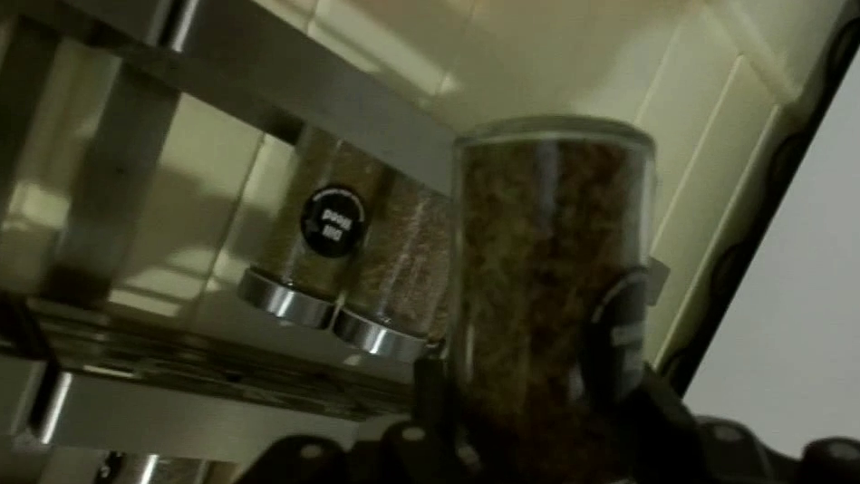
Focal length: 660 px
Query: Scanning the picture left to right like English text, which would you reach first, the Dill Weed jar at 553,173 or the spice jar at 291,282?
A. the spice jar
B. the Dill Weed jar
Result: A. the spice jar
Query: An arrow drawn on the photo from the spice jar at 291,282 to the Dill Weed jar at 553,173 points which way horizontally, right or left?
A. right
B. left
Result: A. right
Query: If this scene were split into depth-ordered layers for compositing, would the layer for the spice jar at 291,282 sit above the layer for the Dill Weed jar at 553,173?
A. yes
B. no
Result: B. no
